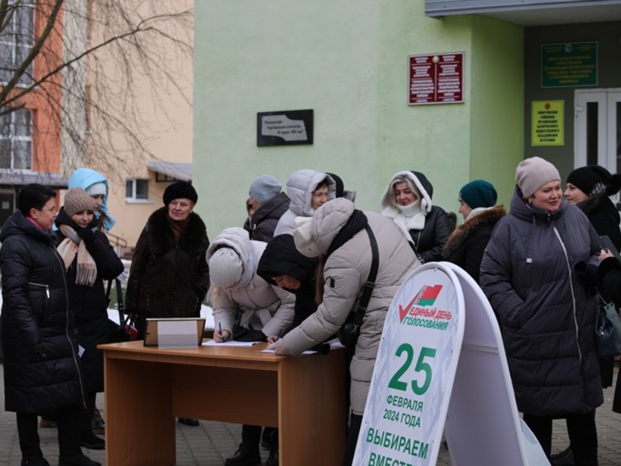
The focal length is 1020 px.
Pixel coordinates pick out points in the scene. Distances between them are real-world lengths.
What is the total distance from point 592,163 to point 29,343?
6.98 meters

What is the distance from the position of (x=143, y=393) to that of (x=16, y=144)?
17.4m

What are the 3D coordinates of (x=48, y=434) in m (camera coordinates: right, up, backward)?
(-2.01, -1.54, -7.83)

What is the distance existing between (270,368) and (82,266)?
86.5 inches

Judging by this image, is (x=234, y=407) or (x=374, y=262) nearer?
(x=374, y=262)

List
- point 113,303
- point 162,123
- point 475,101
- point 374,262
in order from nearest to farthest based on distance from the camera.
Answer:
point 374,262 → point 475,101 → point 113,303 → point 162,123

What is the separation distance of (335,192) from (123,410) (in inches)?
94.7

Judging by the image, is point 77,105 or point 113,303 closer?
point 113,303

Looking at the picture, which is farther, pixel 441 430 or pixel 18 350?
pixel 18 350

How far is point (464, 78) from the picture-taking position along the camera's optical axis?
34.9 feet

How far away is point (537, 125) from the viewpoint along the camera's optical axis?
1148 centimetres

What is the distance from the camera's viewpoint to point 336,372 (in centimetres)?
589

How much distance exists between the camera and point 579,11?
10472 millimetres

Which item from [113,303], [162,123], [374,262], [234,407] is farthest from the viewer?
[162,123]

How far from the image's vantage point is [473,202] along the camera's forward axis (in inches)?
288

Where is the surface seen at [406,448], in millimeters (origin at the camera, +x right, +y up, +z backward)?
(436, -982, -4657)

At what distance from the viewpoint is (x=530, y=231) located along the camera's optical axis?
5.74 metres

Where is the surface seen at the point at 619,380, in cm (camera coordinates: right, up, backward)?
(156, -75, -517)

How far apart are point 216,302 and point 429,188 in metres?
2.10

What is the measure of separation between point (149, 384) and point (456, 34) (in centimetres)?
572

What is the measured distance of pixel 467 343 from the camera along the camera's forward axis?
477 cm

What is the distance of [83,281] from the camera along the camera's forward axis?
282 inches

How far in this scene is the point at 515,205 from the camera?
231 inches
